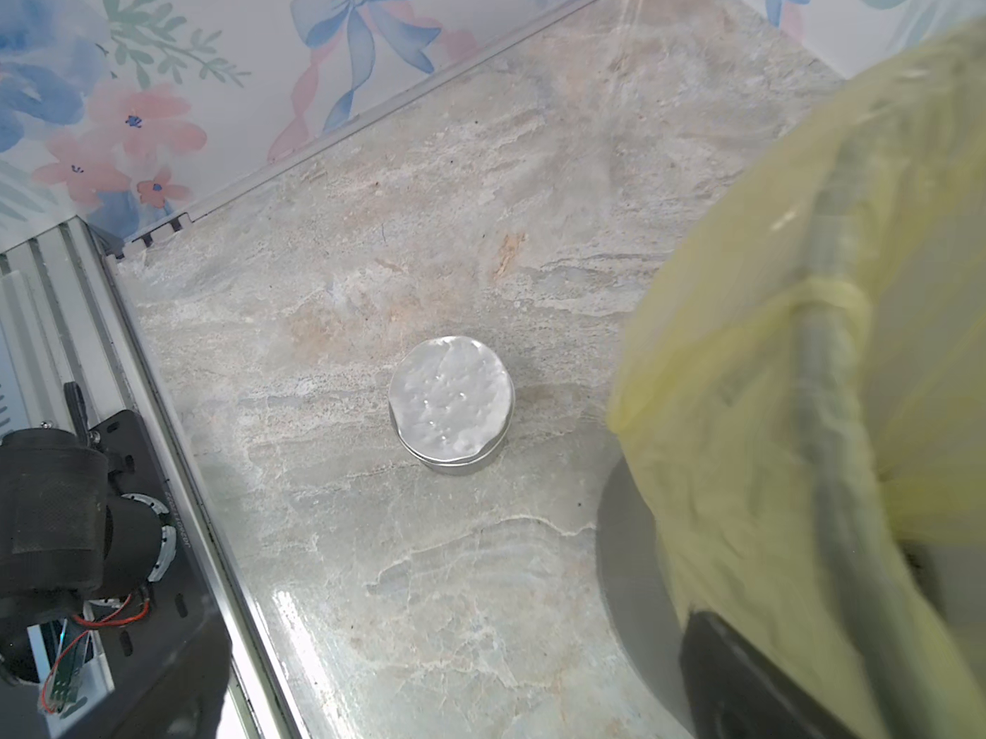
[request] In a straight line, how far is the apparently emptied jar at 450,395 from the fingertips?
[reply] Close to 0.222 m.
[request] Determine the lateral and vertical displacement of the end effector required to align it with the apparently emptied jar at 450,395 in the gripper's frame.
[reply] It's 0.013 m to the left and 0.068 m down in the gripper's frame.
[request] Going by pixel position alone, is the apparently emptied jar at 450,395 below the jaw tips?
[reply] No.
